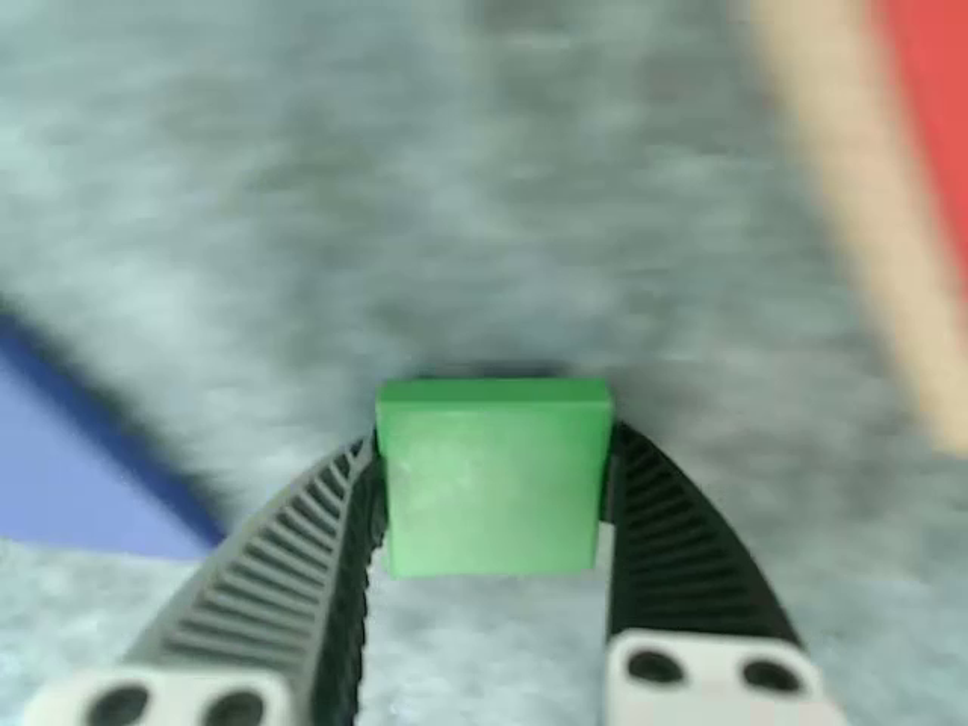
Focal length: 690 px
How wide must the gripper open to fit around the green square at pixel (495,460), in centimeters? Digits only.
3.5
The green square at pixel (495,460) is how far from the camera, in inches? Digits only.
4.3
